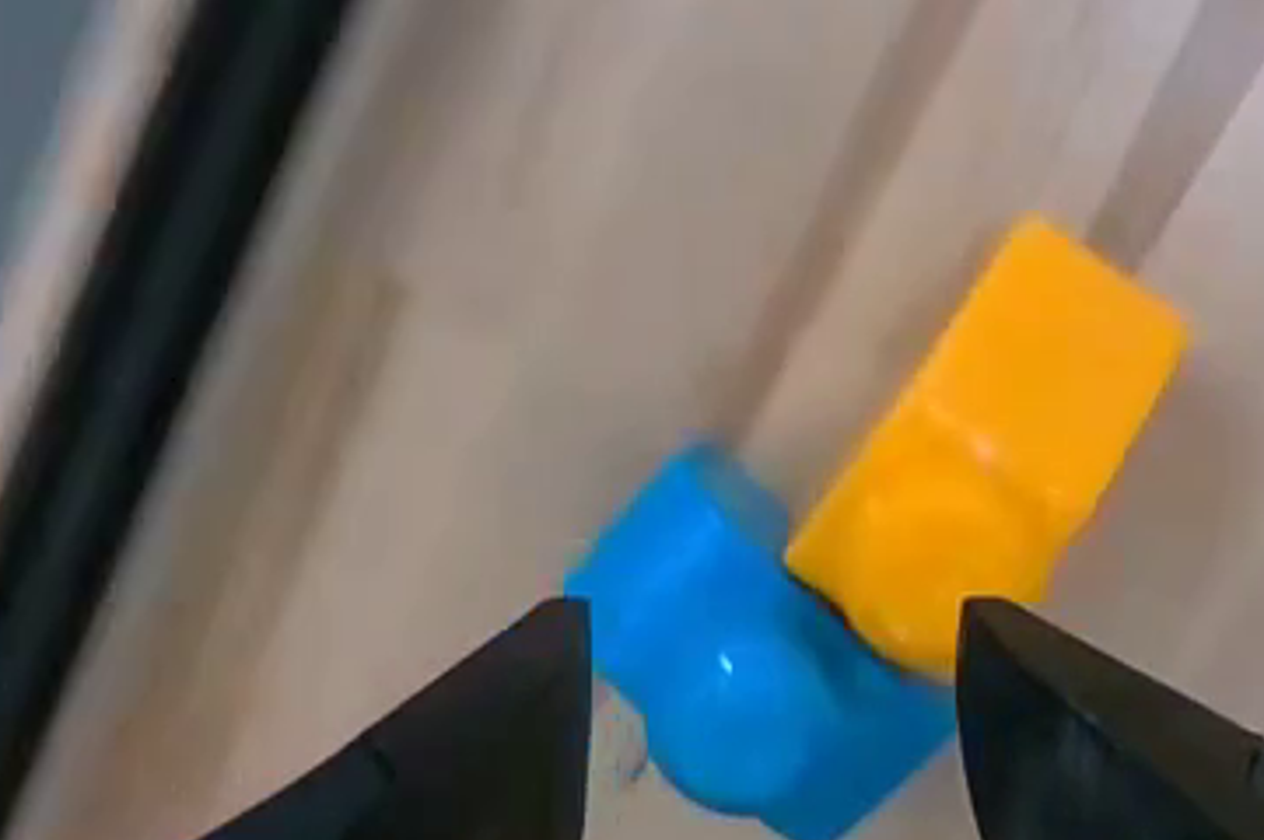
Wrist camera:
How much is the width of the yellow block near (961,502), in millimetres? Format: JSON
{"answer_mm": 28}
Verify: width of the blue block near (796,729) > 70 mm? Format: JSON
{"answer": false}
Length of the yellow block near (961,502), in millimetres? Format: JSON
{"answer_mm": 64}
